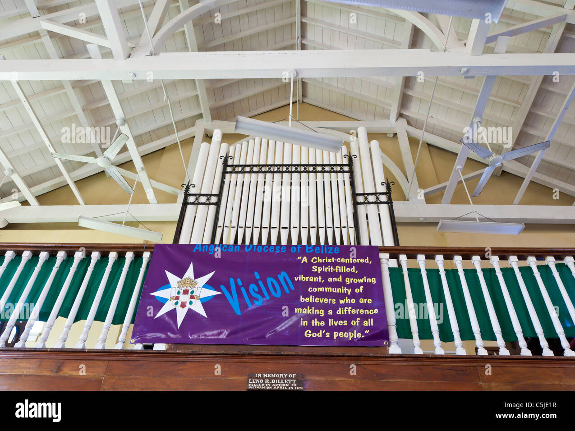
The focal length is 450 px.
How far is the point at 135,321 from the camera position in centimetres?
446

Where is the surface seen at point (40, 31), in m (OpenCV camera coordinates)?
(-4.50, -3.35, 8.11)

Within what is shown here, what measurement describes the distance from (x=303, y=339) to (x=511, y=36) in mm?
5626

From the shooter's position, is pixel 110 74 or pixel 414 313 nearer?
pixel 414 313

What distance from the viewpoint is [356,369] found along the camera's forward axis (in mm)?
3893

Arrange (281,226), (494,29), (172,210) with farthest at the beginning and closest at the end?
1. (172,210)
2. (494,29)
3. (281,226)

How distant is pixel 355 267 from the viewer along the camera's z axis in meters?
4.68

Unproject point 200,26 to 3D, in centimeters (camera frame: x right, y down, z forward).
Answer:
(-198, -431, 1017)

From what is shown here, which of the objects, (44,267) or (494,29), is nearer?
(44,267)

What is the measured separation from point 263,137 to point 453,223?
3.58 metres

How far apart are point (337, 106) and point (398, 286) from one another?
28.3ft

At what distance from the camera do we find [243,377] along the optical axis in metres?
3.85

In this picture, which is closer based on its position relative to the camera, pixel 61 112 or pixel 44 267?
pixel 44 267

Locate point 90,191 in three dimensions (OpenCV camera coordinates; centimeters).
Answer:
(-488, -59, 1101)

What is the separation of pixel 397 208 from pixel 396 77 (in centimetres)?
324

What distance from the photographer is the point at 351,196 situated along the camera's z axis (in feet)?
22.1

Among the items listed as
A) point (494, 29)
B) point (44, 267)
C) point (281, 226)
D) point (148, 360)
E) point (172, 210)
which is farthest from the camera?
point (172, 210)

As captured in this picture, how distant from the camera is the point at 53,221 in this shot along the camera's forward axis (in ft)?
33.5

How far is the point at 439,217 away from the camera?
9.63m

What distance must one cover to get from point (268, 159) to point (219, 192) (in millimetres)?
1146

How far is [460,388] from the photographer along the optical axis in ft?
12.4

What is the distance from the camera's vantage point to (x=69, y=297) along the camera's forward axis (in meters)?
4.75

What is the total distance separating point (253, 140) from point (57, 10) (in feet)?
14.4
